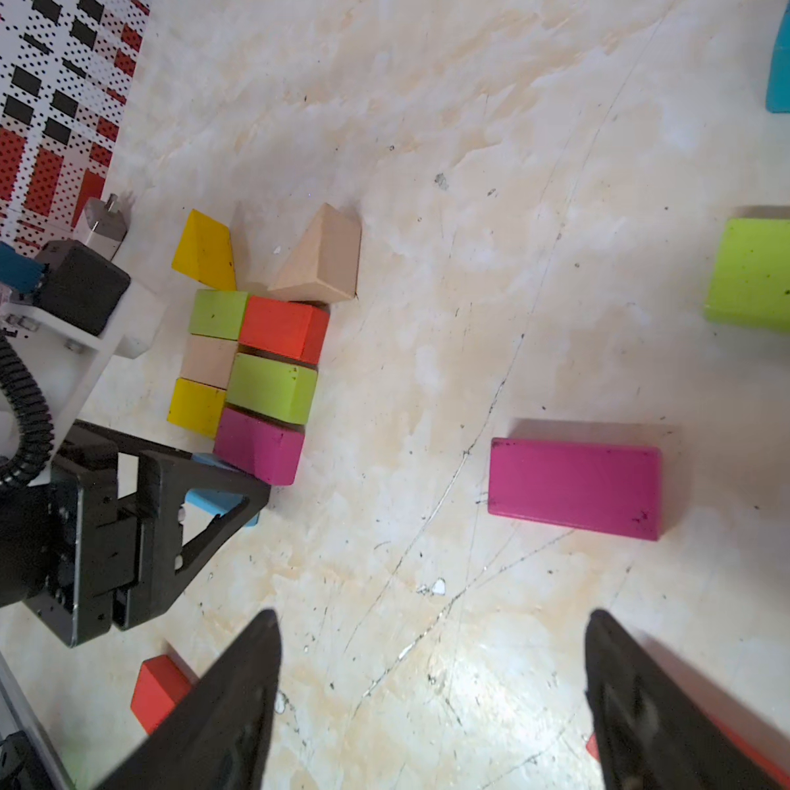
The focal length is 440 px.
Question: Say someone nudges the magenta block near (x=586, y=486) straight away from the middle of the picture. Would it slide right or left?
1. right 2. left
Answer: 1

Question: Is a small leftward camera yaw a good way to centre the magenta block near (x=586, y=486)?
1. no 2. yes
Answer: 1

